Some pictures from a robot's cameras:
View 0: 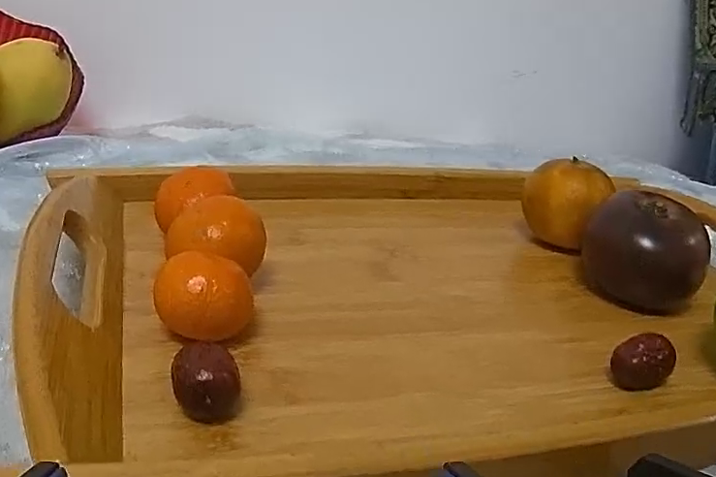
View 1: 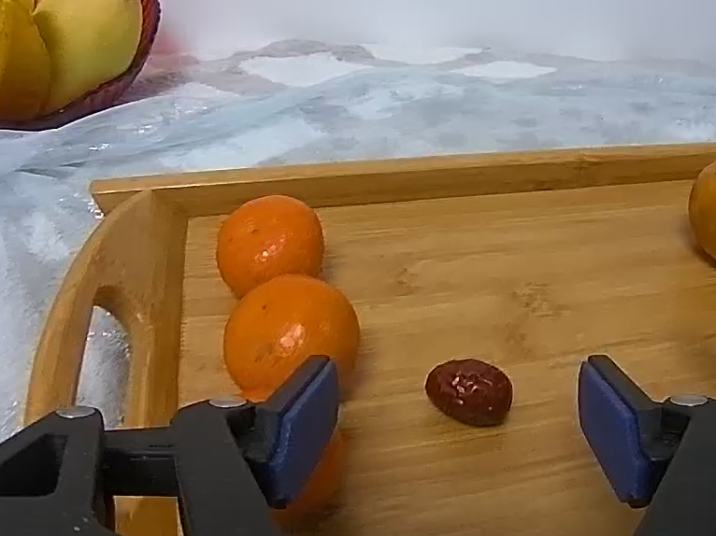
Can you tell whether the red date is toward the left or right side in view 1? right
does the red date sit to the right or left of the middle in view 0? left
